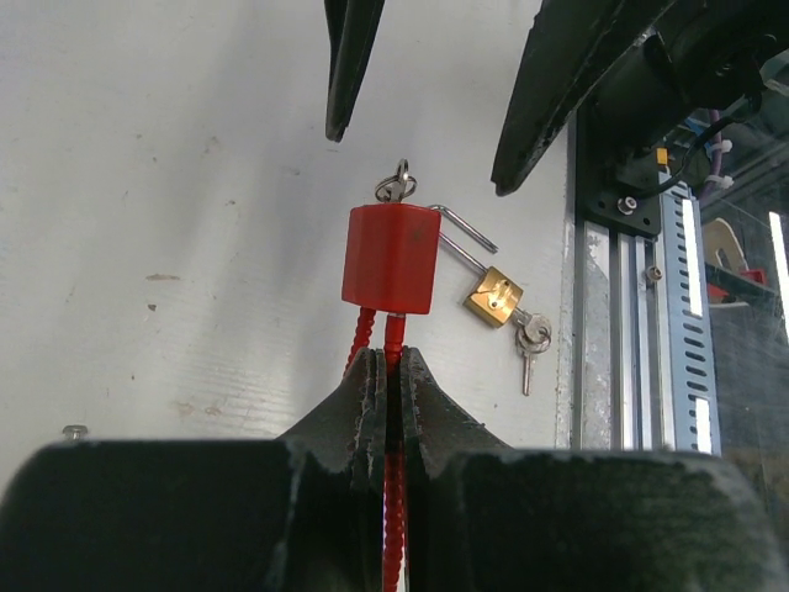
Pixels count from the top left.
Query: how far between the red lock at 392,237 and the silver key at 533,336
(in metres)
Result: Around 0.184 metres.
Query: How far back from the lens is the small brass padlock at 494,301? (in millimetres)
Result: Around 289 millimetres.
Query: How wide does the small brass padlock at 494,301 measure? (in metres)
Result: Around 0.026 metres.
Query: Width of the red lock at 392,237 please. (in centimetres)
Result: Around 2.7 centimetres.
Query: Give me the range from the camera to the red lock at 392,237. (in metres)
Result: Around 0.134 metres.
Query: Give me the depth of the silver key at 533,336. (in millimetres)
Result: Around 293 millimetres.
